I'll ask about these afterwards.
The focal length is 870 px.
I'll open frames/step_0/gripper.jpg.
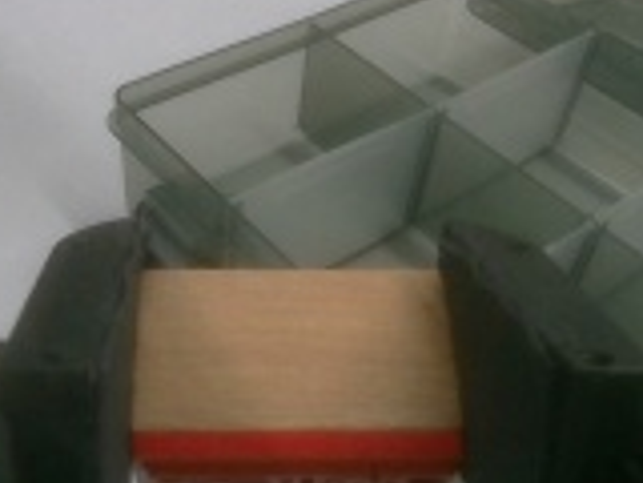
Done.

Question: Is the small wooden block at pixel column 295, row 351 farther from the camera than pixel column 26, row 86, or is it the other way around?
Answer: Pixel column 26, row 86.

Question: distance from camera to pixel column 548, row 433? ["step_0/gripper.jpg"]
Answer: About 7.4 centimetres.

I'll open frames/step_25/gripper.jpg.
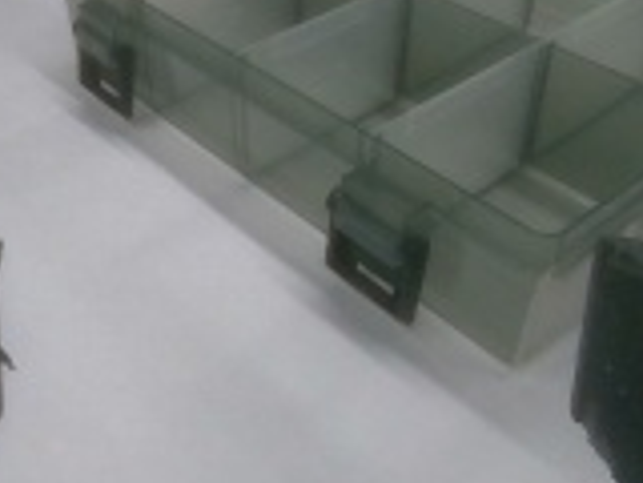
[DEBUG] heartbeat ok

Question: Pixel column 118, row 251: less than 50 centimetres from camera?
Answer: Yes.

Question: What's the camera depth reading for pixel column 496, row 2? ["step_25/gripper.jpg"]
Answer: About 29.3 centimetres.

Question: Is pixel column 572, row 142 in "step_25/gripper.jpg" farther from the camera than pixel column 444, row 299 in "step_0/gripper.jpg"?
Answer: Yes.

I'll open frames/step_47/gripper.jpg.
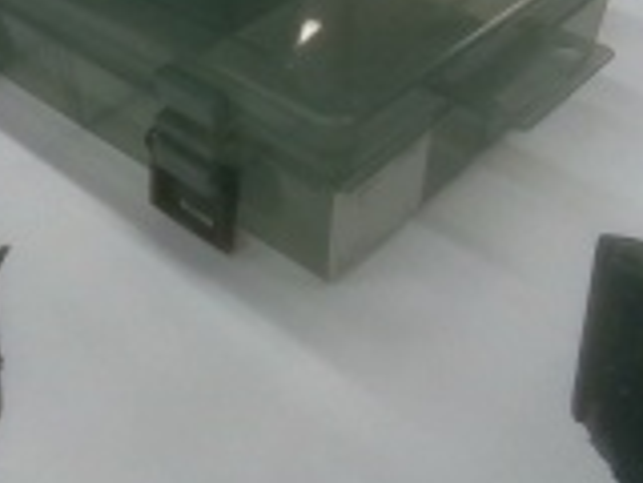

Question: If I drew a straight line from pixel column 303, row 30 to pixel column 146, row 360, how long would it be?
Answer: About 8.9 centimetres.

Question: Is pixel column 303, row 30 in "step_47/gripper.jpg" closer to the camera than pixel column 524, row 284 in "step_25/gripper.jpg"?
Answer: No.

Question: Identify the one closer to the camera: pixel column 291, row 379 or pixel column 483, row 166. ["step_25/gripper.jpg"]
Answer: Pixel column 291, row 379.

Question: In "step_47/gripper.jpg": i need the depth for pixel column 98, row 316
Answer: About 20.8 centimetres.

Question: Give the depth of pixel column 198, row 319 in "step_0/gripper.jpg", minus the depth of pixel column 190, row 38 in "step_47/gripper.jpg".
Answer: -11.6 centimetres.

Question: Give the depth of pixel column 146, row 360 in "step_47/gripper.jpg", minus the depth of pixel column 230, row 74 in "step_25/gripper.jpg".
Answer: -3.0 centimetres.

